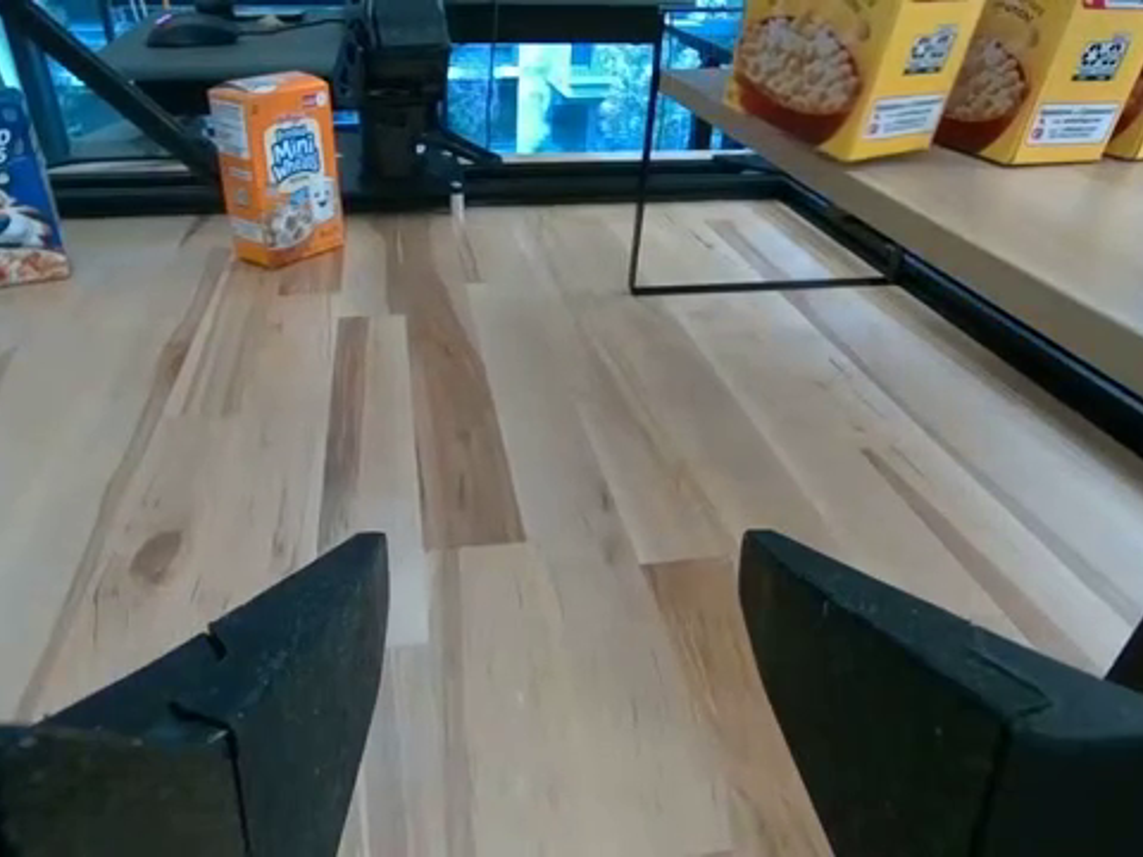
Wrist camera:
Operator: Planning a pinch grasp on the orange box at pixel [272, 110]: how wide is it? Roughly is fine. Answer in a sentence.
Robot: The orange box at pixel [272, 110] is roughly 83 mm across.
Operator: What's the span of the orange box at pixel [272, 110] along its longest direction? Roughly is fine. Answer in a sentence.
Robot: The longest visible dimension of the orange box at pixel [272, 110] is 128 mm.
Operator: How far away from the viewer does the yellow box at pixel [848, 63] sit? Roughly is fine. Answer in a sentence.
Robot: Looking through the camera, the yellow box at pixel [848, 63] is about 270 mm away.
Operator: Along the viewing direction, how far away is the orange box at pixel [272, 110]? Roughly is fine. Answer in a sentence.
Robot: The camera is separated from the orange box at pixel [272, 110] by 527 mm.
